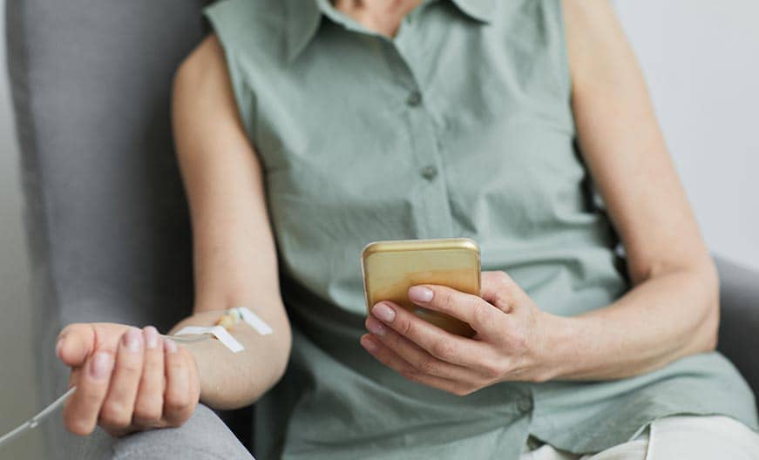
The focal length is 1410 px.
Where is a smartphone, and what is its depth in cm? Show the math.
Pixel: (421, 270)
Opposite edges: (361, 267), (479, 279)
Size in the image = √((479 - 361)² + (279 - 267)²) = 119 px
Physical size ≈ 7.1 cm
Distance = focal length × physical size / size in the image = 1410 × 7.1 / 119 = 84.1 cm
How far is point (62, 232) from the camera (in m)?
1.124
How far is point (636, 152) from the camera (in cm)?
107.3
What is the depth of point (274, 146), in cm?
109.5
